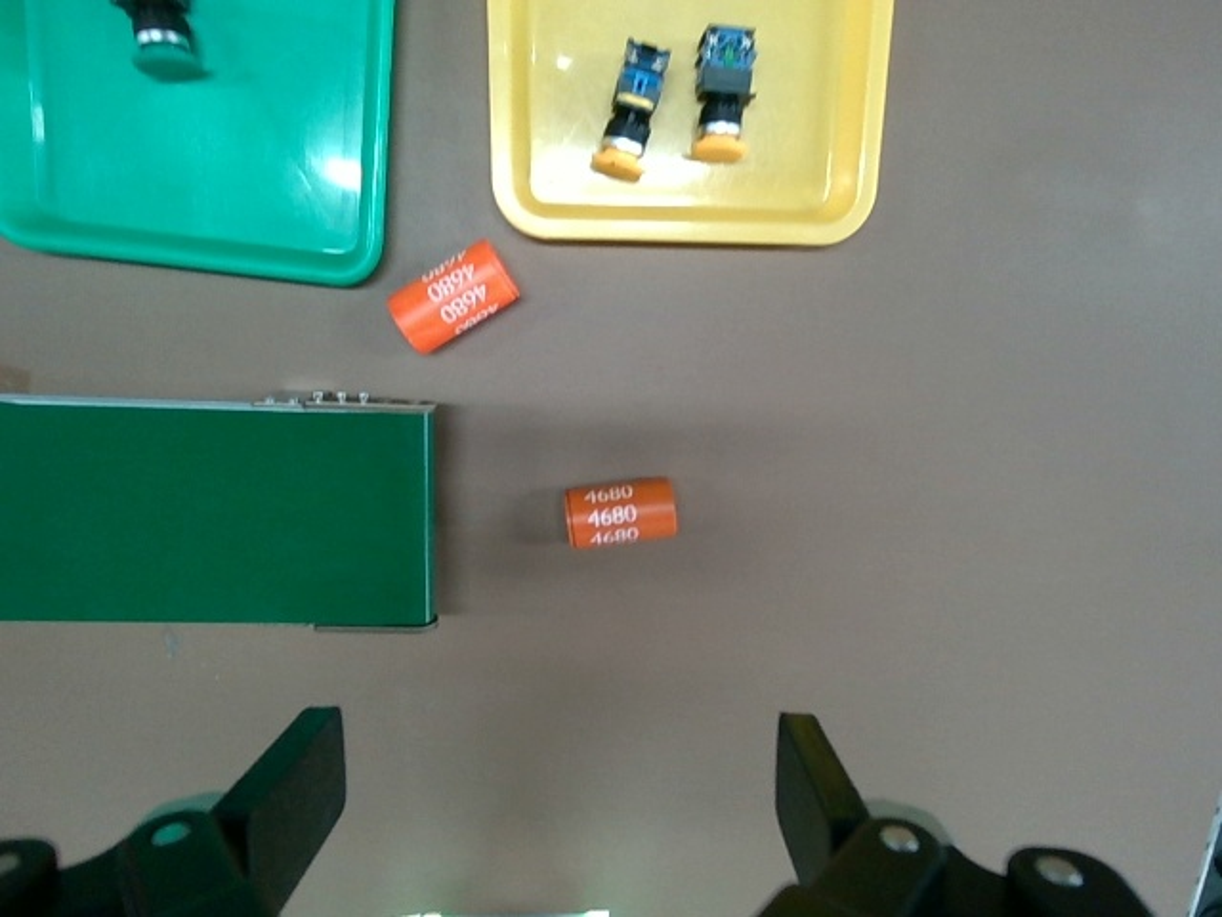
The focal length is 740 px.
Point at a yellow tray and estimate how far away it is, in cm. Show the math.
Pixel: (800, 191)
Opposite edges: (491, 123), (883, 123)
Size in pixels = 883 - 491 = 392 px
True size ≈ 26.6 cm
Distance from the camera = focal length · true size / size in pixels = 740 · 26.6 / 392 = 50.2 cm
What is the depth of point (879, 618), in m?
0.61
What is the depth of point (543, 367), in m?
0.55
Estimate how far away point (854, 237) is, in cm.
54.3
